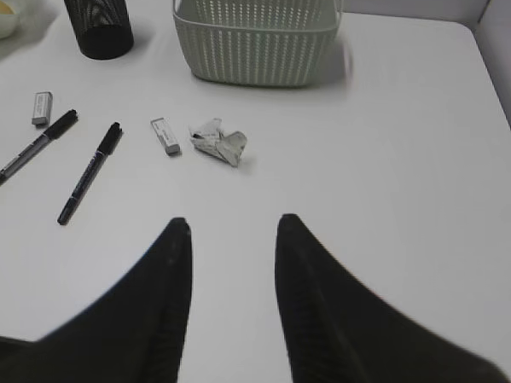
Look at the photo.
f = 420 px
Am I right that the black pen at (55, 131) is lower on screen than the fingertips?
No

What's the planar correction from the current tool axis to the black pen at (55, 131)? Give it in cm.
Left by 20.0cm, then down by 9.4cm

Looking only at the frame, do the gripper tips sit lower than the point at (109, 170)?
Yes

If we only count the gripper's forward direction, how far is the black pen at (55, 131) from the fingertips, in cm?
36.0cm

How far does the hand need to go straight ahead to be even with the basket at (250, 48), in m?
0.408m

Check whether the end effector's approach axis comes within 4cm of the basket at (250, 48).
Yes

